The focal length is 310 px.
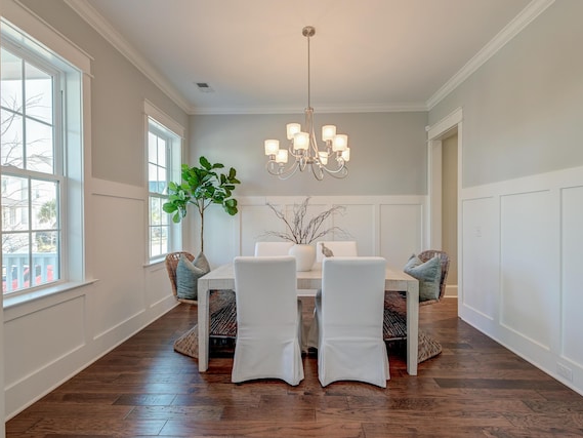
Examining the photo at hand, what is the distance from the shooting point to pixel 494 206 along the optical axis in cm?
304

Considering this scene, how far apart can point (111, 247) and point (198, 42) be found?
211 centimetres

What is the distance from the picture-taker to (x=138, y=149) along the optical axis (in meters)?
3.37

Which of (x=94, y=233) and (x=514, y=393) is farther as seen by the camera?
(x=94, y=233)

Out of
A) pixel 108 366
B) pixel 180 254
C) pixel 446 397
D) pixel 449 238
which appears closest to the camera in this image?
pixel 446 397

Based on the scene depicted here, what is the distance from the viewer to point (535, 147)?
99.2 inches

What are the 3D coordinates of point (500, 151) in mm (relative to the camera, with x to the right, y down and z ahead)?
(2021, -655, 2966)

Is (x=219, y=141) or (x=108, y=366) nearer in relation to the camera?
(x=108, y=366)

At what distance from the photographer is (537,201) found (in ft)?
8.15

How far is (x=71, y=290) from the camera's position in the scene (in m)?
2.34

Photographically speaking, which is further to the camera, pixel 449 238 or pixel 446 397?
pixel 449 238

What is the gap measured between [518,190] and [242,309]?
2560 mm

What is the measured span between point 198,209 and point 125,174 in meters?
1.71

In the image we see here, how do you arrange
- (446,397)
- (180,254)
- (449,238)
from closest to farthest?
(446,397) → (180,254) → (449,238)

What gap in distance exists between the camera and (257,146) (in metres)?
4.74

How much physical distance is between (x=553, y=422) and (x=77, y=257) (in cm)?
344

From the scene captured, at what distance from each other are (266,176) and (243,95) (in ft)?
3.93

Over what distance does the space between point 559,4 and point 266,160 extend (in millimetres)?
3485

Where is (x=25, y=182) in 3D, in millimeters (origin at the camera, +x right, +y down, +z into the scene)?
(-1804, -251, 2095)

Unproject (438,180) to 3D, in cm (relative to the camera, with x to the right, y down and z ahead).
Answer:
(217, -58, 455)

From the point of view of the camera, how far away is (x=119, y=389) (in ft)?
7.17

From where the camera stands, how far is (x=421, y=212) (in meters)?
4.68

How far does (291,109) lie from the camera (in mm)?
4640
